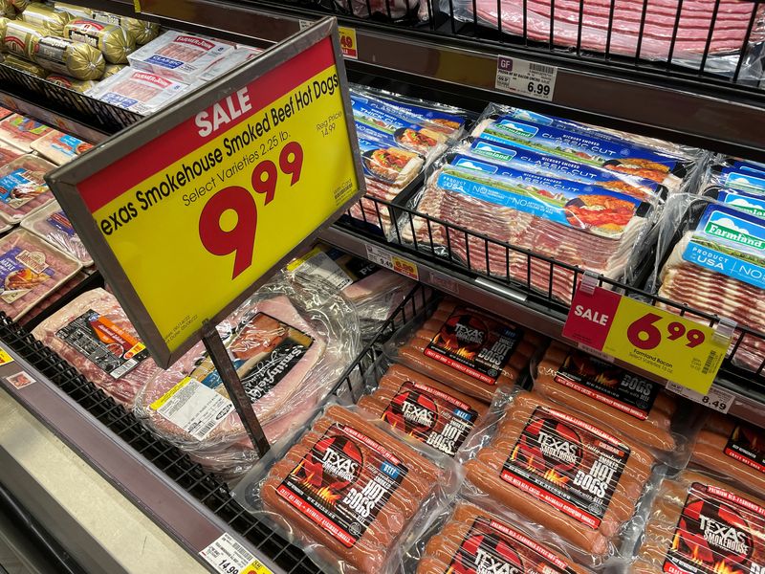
In this photo, of the white shelf price tag seen at (707, 400) and the texas smokehouse hot dog package seen at (466, 348), the one closer to the camera is the white shelf price tag.
Physically, the small yellow sale tag seen at (647, 337) is about 15.9 cm in length.
End to end, the white shelf price tag seen at (707, 400) spans about 7.0 cm.
Of the two, the packaged lunch meat seen at (268, 371) and the bacon package seen at (180, 55), the farther is the bacon package.
